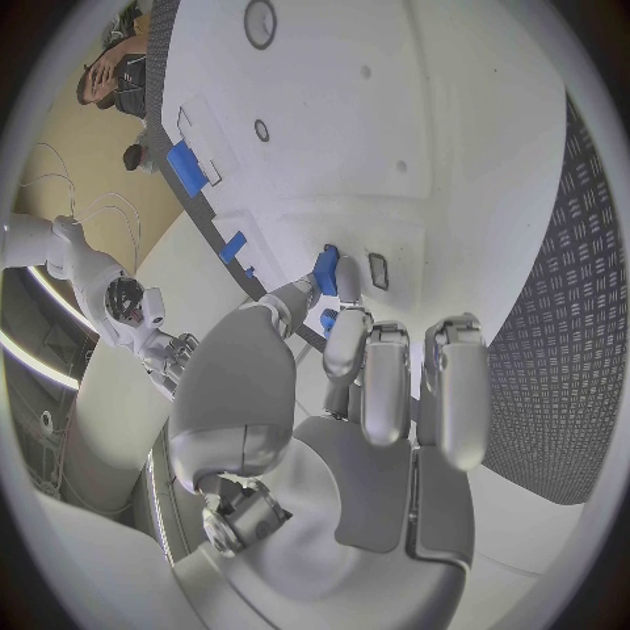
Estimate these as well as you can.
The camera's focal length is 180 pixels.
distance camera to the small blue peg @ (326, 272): 114 mm
